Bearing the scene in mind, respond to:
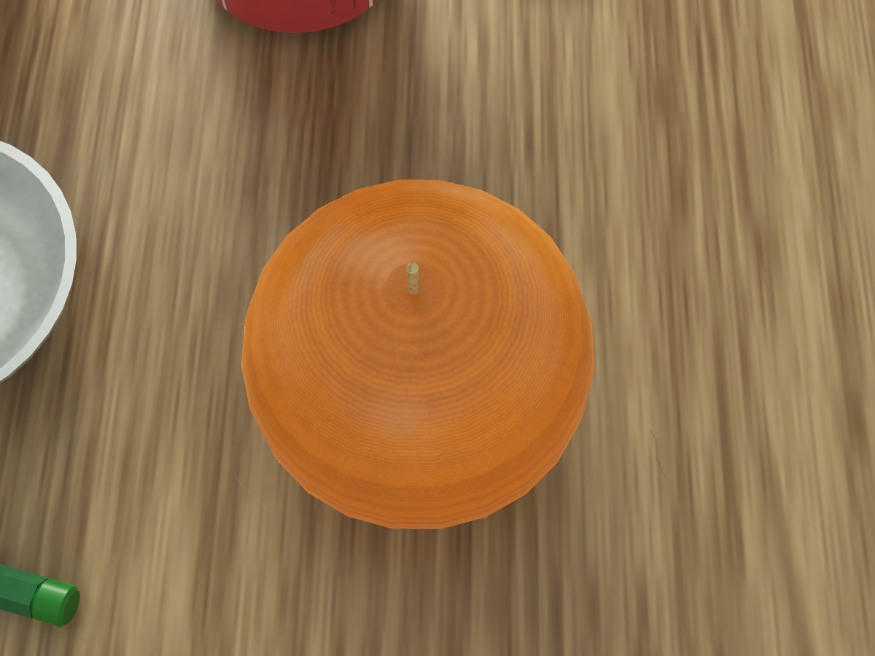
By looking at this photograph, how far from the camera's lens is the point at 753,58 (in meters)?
0.34

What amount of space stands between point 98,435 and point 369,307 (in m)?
0.11

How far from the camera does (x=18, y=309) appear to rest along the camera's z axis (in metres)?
0.31

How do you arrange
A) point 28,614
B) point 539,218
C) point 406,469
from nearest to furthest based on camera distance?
1. point 406,469
2. point 28,614
3. point 539,218

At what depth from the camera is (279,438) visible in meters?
0.24

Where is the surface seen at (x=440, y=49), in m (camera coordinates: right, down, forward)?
(0.001, -0.088, 0.343)

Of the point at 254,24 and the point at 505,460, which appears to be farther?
the point at 254,24

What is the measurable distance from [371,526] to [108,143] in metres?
0.14

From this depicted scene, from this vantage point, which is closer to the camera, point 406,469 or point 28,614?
point 406,469

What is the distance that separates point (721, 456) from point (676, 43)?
13.4cm

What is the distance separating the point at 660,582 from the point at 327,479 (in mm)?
98

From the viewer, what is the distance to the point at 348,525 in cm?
28.7

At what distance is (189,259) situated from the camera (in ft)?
1.04

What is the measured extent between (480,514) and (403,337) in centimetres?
5.1

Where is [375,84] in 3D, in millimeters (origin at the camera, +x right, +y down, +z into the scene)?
(-19, -76, 338)

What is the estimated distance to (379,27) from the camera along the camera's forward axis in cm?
34.6

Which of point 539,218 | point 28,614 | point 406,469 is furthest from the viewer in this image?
point 539,218

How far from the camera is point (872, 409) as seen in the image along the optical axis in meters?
0.30

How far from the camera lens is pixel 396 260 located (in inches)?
9.07

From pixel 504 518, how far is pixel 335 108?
13.6 centimetres

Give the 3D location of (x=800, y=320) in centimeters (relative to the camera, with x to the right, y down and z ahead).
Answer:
(10.3, -0.2, 30.8)

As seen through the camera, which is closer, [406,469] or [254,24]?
[406,469]

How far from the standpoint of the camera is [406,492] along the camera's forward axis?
234 mm
